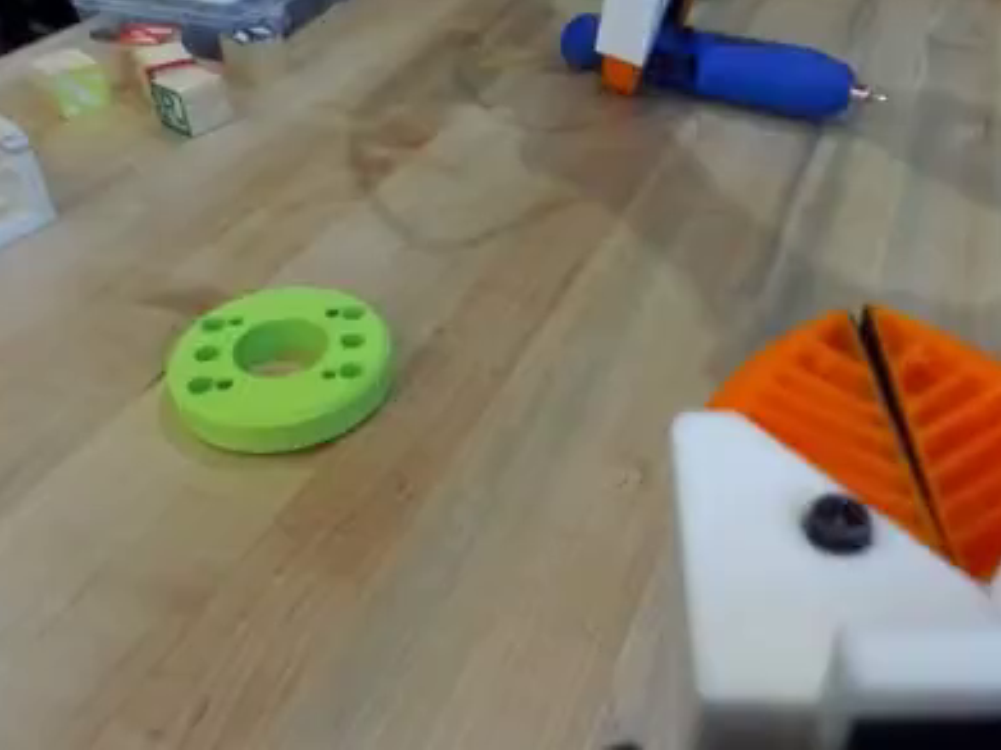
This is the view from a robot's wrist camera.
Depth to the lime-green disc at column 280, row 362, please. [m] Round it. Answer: ~0.41 m
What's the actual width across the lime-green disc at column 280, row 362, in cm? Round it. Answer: ~9 cm
